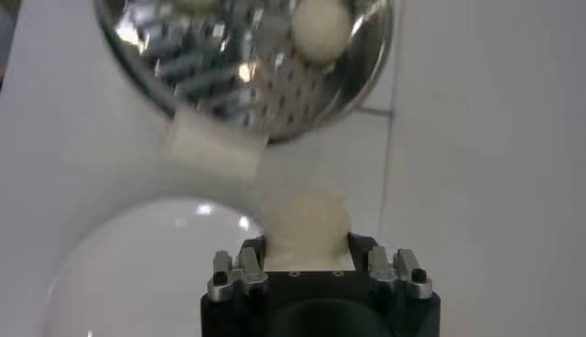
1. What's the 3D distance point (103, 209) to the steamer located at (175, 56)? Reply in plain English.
About 23.4 centimetres, straight-line.
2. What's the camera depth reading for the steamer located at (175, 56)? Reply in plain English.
It's roughly 30.6 centimetres from the lens.
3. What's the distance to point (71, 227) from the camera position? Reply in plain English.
About 38.5 centimetres.
